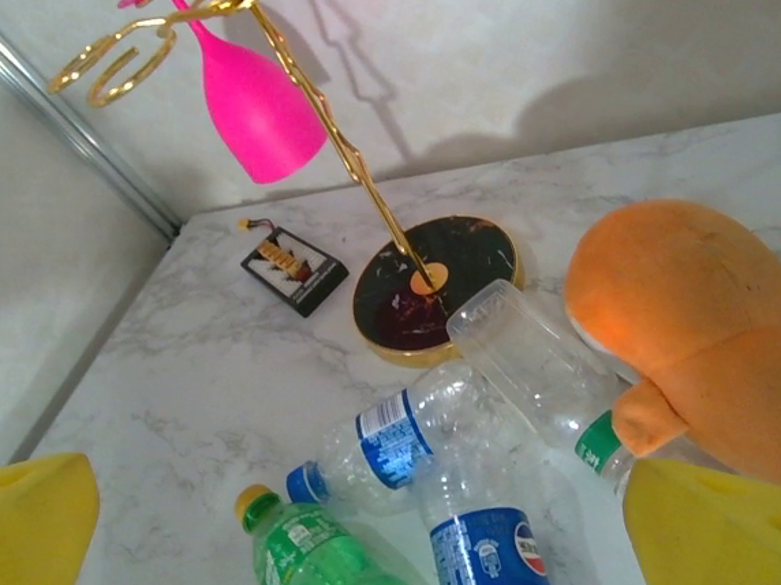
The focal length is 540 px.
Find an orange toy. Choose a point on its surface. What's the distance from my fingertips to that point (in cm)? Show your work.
Where the fingertips would meet: pixel (360, 485), depth ≈ 9.3 cm
Orange toy: pixel (686, 315), depth ≈ 27.7 cm
Ahead = object depth - fingertip depth = 27.7 - 9.3 = 18.4 cm
Right of the fingertips ≈ 17.0 cm
Down from the fingertips ≈ -1.7 cm
Distance = √(ahead² + right² + down²) = √(18.4² + 17.0² + (-1.7)²) = 25.1 cm
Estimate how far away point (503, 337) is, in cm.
35.5
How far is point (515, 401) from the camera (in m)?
0.33
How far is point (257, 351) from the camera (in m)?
0.55
